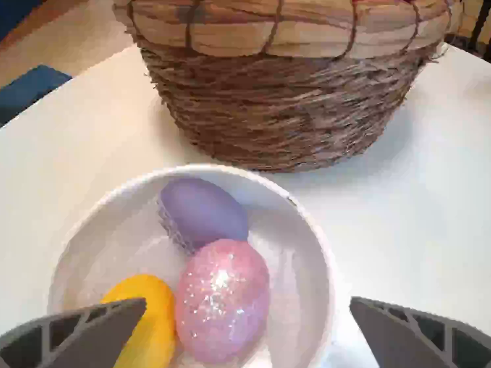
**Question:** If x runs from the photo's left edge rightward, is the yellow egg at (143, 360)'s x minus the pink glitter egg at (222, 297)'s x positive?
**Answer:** no

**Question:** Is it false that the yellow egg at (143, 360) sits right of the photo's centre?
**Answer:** yes

